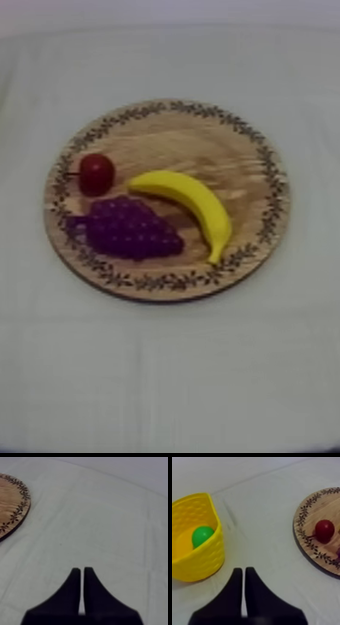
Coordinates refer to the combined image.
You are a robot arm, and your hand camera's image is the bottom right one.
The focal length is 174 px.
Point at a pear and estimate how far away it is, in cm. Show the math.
Location: (201, 536)
Endpoints: (192, 541), (210, 527)
Apparent size = sqrt((210 - 192)^2 + (541 - 527)^2) = 23 px
Actual size: about 6.2 cm
Distance = focal length * actual size / apparent size = 174 * 6.2 / 23 = 46.9 cm
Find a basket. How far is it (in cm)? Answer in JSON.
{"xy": [180, 564], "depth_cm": 34.0}
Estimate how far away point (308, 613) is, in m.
0.307
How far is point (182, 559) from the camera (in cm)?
33.2
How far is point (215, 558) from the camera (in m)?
0.390
